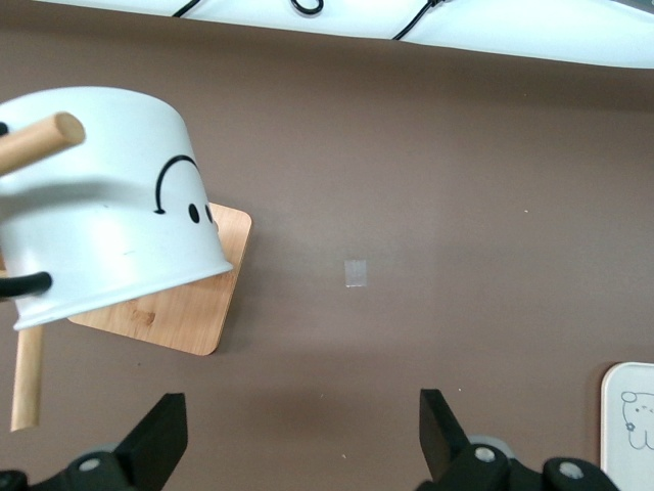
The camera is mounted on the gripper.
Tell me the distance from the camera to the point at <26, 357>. 192 millimeters.
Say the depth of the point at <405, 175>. 462 millimeters.
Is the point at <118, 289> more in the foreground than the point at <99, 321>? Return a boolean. True
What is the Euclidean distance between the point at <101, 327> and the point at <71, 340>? 39 millimeters.
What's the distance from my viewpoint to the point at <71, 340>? 418 millimeters.
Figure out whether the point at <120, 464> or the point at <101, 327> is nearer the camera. The point at <120, 464>.
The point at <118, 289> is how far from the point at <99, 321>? 313 millimeters.
